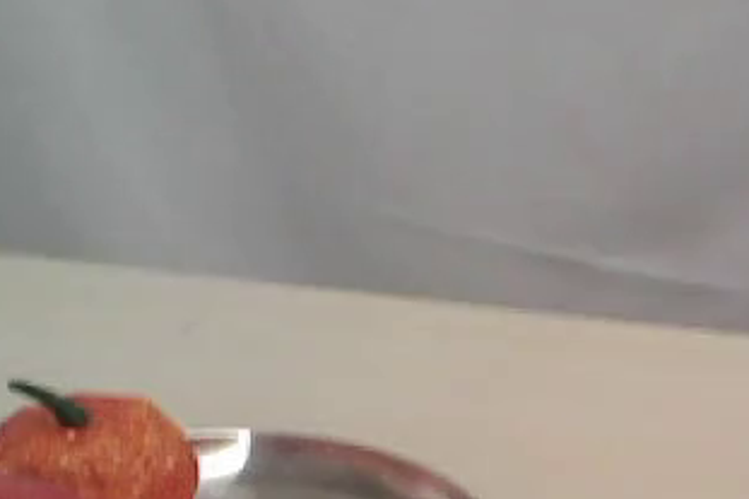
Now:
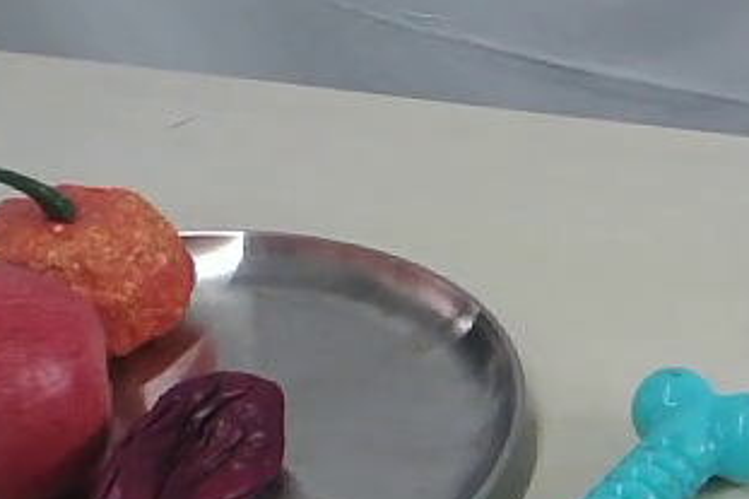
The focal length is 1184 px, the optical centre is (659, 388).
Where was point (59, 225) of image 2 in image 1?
[71, 432]
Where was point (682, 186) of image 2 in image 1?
[672, 382]
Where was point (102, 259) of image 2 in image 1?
[111, 464]
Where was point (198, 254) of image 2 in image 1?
[203, 455]
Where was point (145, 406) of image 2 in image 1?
out of view
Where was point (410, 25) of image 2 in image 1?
[415, 227]
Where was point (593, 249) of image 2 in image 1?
[586, 444]
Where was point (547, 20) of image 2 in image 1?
[545, 222]
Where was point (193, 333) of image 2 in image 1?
out of view
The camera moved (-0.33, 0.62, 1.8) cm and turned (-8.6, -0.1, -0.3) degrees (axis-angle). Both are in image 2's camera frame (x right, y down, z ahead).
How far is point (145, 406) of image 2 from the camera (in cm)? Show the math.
Match in image 1: out of view, so can't triangulate
Estimated depth: about 43.8 cm
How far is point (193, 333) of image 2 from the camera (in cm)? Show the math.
Match in image 1: out of view, so can't triangulate
Estimated depth: about 47.6 cm
